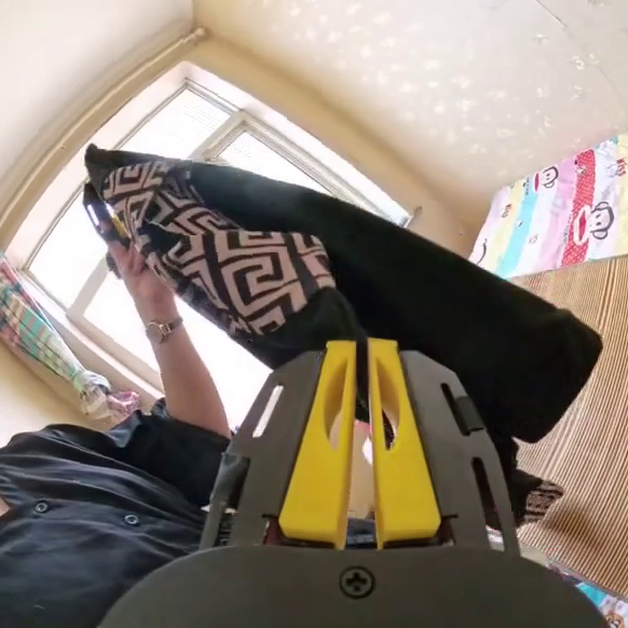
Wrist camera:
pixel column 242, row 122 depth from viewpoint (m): 2.0
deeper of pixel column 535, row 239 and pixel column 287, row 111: pixel column 287, row 111
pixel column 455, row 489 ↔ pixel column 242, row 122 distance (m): 2.5
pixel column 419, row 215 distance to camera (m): 2.0
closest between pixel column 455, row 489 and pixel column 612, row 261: pixel column 455, row 489
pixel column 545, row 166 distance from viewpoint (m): 1.2
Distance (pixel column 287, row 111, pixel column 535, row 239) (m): 1.7
